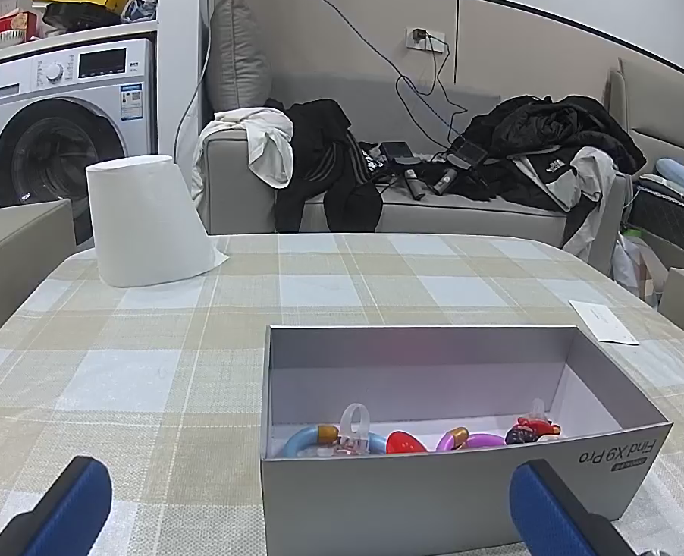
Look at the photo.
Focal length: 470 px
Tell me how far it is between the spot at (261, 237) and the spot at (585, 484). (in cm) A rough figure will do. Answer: around 49 cm
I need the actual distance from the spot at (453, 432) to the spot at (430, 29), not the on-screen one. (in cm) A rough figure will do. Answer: around 193 cm
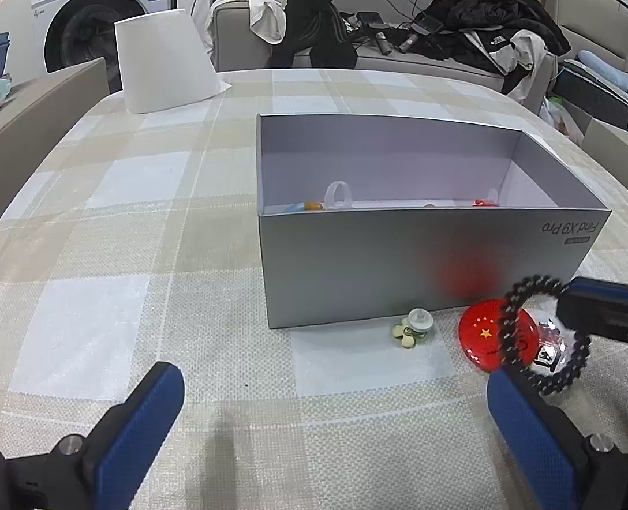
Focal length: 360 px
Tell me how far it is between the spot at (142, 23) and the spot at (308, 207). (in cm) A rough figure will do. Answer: around 31 cm
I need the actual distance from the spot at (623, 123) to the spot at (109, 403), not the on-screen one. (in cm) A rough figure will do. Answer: around 210 cm
